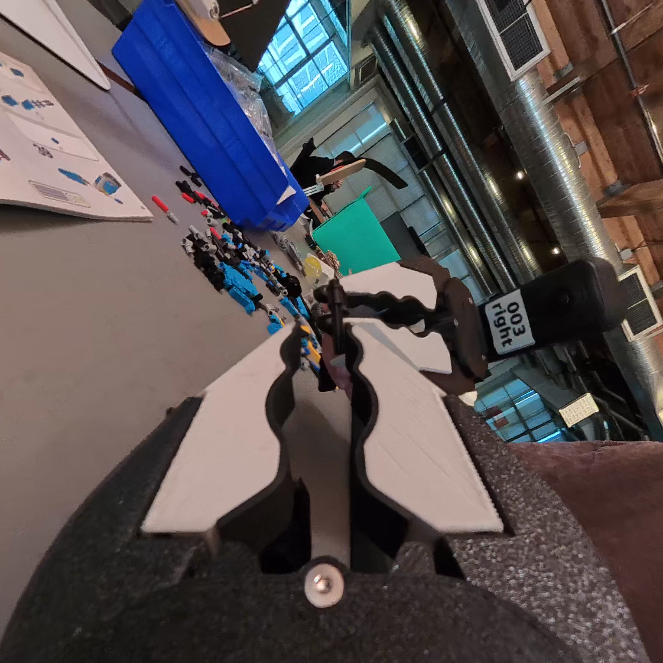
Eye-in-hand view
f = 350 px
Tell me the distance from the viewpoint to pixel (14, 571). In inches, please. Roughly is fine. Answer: About 4 in
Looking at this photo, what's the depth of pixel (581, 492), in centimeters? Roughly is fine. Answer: About 32 cm
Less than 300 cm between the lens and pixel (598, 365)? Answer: No
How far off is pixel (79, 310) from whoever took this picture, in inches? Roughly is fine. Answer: About 7 in
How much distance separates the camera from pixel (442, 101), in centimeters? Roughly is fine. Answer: About 489 cm
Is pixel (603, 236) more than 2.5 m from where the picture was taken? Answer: Yes
